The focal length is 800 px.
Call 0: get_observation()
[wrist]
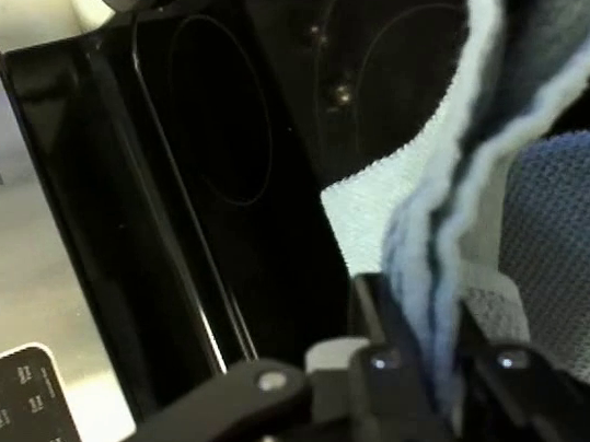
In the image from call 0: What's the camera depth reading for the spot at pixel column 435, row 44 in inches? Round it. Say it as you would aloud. sixteen inches
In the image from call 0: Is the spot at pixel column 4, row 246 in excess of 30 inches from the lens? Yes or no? no
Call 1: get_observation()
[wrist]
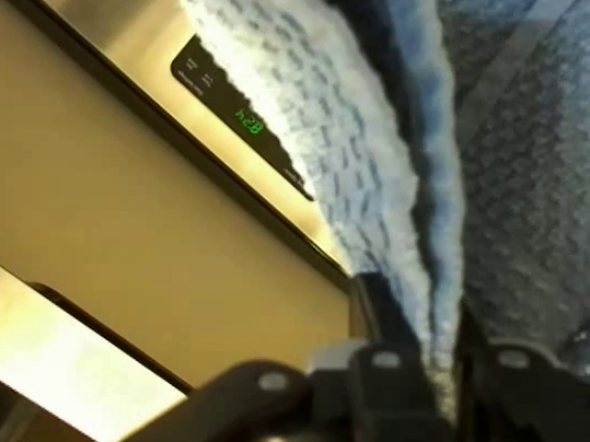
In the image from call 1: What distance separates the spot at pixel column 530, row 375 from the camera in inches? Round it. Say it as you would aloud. five inches
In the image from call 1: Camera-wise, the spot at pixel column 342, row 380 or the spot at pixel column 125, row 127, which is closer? the spot at pixel column 342, row 380
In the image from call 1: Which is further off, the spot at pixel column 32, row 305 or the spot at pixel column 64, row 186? the spot at pixel column 64, row 186
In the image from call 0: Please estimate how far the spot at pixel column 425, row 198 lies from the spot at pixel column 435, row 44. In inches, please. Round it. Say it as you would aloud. eleven inches
